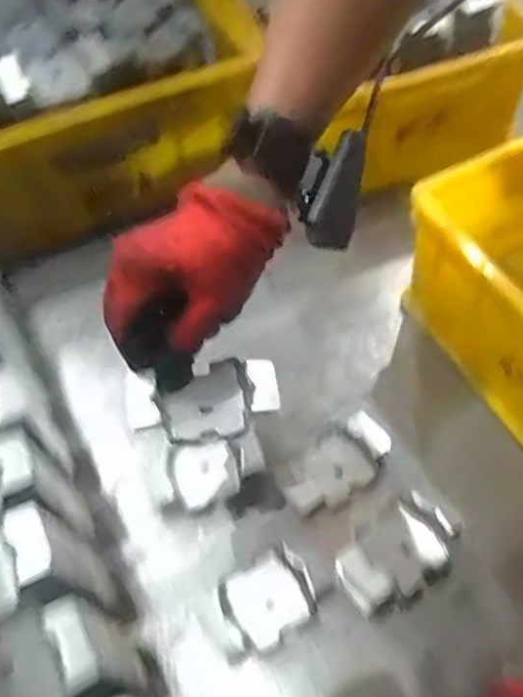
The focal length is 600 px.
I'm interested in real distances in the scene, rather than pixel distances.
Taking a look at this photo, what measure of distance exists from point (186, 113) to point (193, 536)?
39.3 centimetres

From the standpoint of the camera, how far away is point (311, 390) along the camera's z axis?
52.8 centimetres

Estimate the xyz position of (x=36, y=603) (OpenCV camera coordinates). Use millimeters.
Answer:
(-114, 134, 313)

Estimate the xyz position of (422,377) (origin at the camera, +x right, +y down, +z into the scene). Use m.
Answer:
(0.141, 0.027, 0.507)

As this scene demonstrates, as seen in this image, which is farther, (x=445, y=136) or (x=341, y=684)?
(x=445, y=136)

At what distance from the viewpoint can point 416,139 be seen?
60.9cm

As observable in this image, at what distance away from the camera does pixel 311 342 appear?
1.803 feet

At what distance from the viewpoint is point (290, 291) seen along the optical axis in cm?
56.0

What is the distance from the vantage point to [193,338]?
368mm

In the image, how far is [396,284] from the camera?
57.9cm

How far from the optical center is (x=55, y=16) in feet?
1.956

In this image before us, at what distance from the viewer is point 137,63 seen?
56.5cm

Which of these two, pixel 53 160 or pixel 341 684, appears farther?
pixel 53 160

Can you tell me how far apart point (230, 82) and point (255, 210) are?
28.4 cm

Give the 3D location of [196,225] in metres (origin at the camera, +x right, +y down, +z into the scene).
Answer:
(-0.034, -0.068, 0.358)

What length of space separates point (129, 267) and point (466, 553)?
31.1 centimetres

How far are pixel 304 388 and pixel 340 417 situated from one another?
41 millimetres

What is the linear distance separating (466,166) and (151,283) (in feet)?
0.944

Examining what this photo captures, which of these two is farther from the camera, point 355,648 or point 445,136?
point 445,136

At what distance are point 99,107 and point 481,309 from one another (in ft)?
1.212

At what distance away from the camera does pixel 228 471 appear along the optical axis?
18.12 inches

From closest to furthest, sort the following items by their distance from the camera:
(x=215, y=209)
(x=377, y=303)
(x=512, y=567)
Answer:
(x=215, y=209) < (x=512, y=567) < (x=377, y=303)

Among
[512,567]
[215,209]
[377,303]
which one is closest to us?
[215,209]
